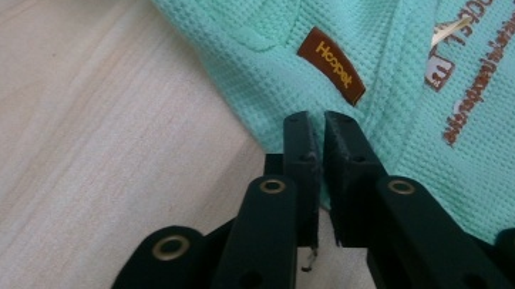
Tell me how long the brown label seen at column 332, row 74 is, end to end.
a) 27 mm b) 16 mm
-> a)
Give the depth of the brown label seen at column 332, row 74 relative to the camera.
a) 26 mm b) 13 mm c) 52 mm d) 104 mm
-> d)
